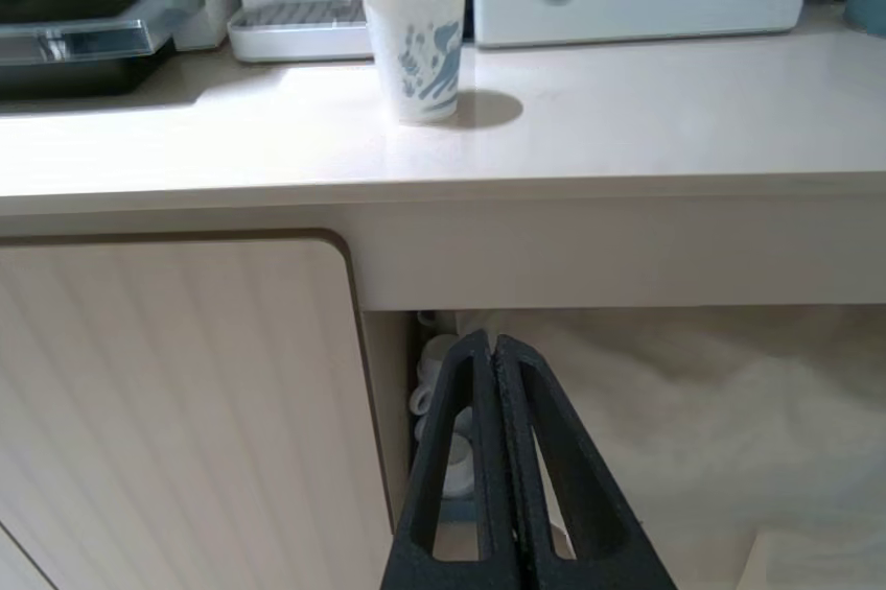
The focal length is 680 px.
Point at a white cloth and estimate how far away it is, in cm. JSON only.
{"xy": [853, 447], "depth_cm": 69.6}
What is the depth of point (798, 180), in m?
0.41
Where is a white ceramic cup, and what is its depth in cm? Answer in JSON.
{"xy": [425, 38], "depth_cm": 44.1}
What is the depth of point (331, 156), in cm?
45.5
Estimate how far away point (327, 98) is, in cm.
53.2
